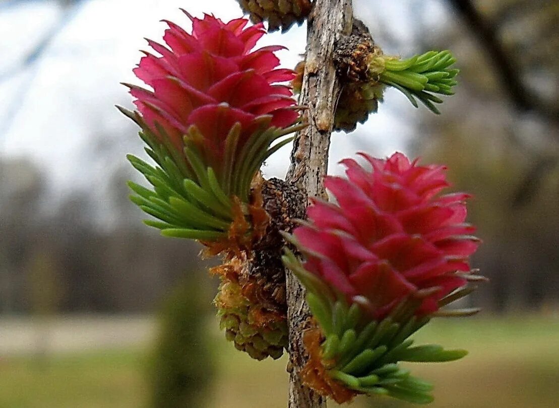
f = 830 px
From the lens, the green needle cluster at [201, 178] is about 6.5 cm away.
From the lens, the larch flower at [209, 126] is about 6.4 cm away.
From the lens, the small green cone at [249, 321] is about 7.4 cm away.
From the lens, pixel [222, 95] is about 6.4 cm away.
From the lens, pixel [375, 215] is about 5.6 cm away.
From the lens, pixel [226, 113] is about 6.3 cm away.
